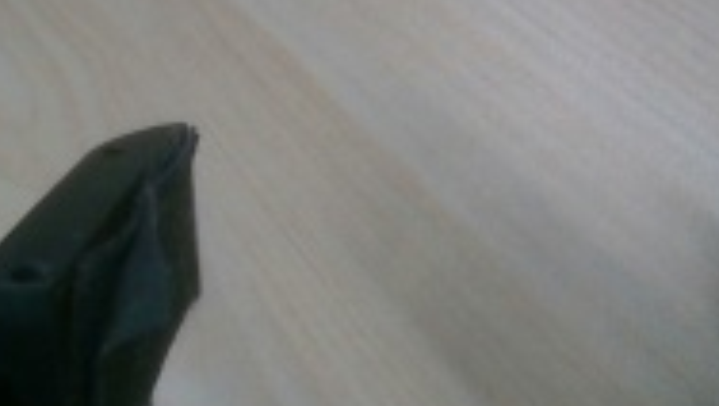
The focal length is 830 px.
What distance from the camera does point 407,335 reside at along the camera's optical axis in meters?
0.136

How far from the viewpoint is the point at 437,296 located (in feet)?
0.445

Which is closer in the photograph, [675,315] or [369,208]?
[675,315]

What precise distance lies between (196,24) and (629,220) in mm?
95

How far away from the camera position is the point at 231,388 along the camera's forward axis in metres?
0.145

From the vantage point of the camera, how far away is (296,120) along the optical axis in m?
0.155

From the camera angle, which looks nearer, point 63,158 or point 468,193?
point 468,193

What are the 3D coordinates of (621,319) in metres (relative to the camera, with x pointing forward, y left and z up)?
(0.124, -0.039, -0.017)

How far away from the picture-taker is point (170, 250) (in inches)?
3.66

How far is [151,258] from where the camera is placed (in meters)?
0.086

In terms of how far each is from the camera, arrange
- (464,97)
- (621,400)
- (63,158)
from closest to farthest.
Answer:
1. (621,400)
2. (464,97)
3. (63,158)

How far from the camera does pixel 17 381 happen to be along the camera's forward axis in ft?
0.229

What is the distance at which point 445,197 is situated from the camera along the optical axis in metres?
0.140

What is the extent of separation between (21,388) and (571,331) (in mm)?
82

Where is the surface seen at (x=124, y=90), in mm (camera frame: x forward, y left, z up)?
(172, 48, 24)

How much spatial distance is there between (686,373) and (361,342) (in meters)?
0.050

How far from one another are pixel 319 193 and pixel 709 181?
65 millimetres

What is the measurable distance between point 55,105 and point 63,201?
105 mm

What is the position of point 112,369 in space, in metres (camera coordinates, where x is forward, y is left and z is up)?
(0.078, 0.022, -0.015)

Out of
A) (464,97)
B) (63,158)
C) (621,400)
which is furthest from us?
(63,158)

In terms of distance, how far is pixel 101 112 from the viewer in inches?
6.81

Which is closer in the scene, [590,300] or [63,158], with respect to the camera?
[590,300]

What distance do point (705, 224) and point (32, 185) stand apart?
0.425ft
